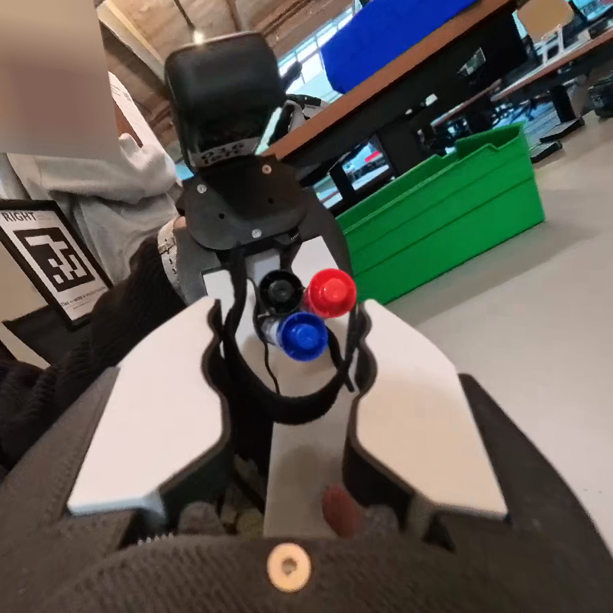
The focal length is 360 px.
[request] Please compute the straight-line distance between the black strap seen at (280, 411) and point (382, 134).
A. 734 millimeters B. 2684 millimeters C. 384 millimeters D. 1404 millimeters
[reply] A
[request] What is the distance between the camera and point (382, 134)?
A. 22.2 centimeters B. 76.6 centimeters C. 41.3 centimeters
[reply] B
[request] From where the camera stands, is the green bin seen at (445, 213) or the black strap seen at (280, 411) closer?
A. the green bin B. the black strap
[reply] B
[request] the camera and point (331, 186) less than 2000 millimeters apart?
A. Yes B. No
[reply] B
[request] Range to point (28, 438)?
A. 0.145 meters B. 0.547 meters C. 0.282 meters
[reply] C
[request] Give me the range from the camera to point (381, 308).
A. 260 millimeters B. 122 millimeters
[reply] B
